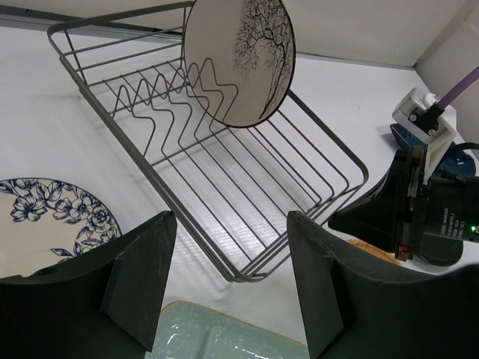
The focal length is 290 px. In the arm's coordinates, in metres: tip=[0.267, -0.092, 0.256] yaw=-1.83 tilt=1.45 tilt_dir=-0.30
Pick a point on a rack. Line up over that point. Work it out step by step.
Rack: pixel (230, 182)
Going straight down, the gripper lands at: (179, 299)
Gap right in the image ~ 0.060 m
Gap up in the image ~ 0.176 m
Image right, in the arm's axes = (cos(yaw), sin(yaw)) = (cos(-1.83), sin(-1.83)) = (-0.256, -0.967)
Image up, in the arm's axes = (-sin(yaw), cos(yaw)) = (0.967, -0.256)
Move = gap right * image right + gap up * image up = 0.060 * (-0.256, -0.967) + 0.176 * (0.967, -0.256) = (0.155, -0.103) m
Target = tip + move = (0.267, -0.092) + (0.155, -0.103) = (0.422, -0.195) m
Distance to move = sqrt(0.155**2 + (-0.103)**2) = 0.186 m
Lined up before moving (within 0.02 m)? 0.186 >= 0.02, so no
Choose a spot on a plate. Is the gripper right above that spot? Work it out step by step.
Plate: pixel (240, 46)
Going straight down, the gripper lands at: (179, 299)
Gap right in the image ~ 0.038 m
Gap up in the image ~ 0.324 m
Image right, in the arm's axes = (cos(yaw), sin(yaw)) = (cos(-1.83), sin(-1.83)) = (-0.256, -0.967)
Image up, in the arm's axes = (-sin(yaw), cos(yaw)) = (0.967, -0.256)
Move = gap right * image right + gap up * image up = 0.038 * (-0.256, -0.967) + 0.324 * (0.967, -0.256) = (0.304, -0.120) m
Target = tip + move = (0.267, -0.092) + (0.304, -0.120) = (0.571, -0.212) m
Distance to move = sqrt(0.304**2 + (-0.120)**2) = 0.327 m
Lined up (within 0.02 m)? 0.327 >= 0.02, so no
